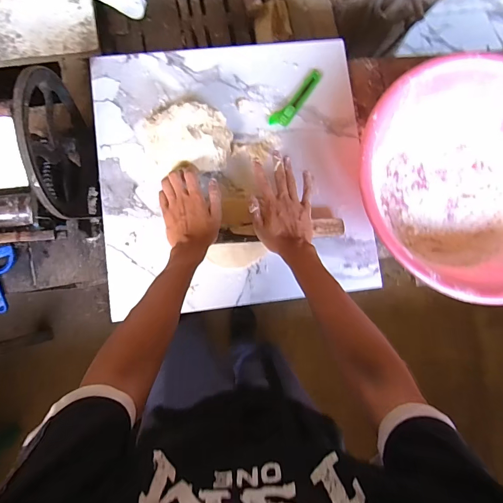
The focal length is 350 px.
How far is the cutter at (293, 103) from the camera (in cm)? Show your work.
Edges: (320, 70), (270, 125)
Physical size across the line of sight ≈ 14.3 cm
Size in the image = sqrt((320 - 270)^2 + (125 - 70)^2) = 74 px
Depth = focal length * physical size / size in the image = 350 * 14.3 / 74 = 67.6 cm
